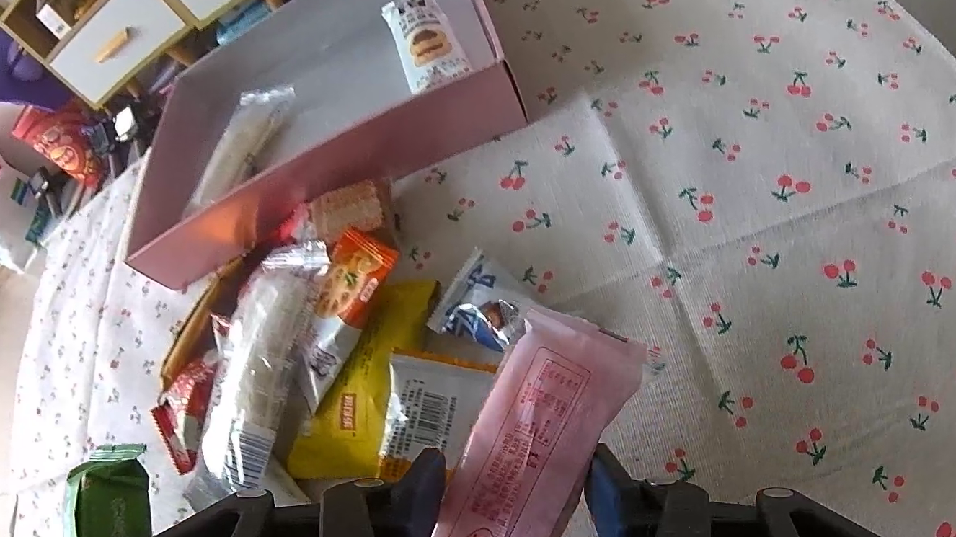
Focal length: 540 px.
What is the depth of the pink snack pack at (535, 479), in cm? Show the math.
Real size ≈ 2.9 cm
Endpoints: (466, 444), (577, 500)
Apparent size = √((577 − 466)² + (500 − 444)²) = 124 px
Distance from the camera = focal length × real size / apparent size = 540 × 2.9 / 124 = 12.6 cm
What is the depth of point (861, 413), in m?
0.163
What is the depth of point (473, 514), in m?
0.121
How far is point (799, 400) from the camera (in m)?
0.173
